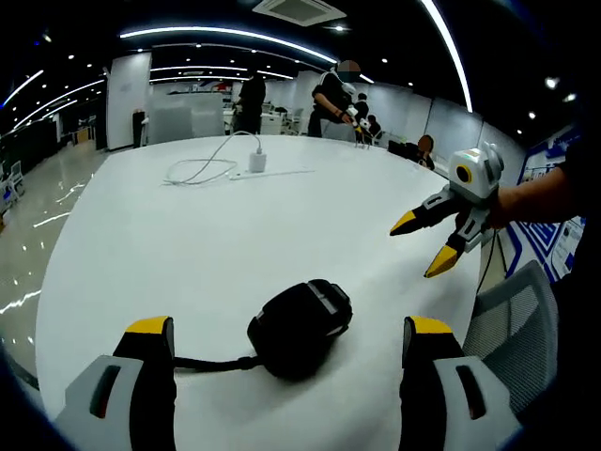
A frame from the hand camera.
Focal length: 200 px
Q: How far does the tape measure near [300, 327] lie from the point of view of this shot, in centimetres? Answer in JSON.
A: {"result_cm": 11.7}
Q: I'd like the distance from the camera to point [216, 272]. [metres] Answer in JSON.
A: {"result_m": 0.234}
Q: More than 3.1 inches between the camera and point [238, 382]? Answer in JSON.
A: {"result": true}
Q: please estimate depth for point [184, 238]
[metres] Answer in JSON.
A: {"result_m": 0.272}
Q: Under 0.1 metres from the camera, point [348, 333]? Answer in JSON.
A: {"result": false}
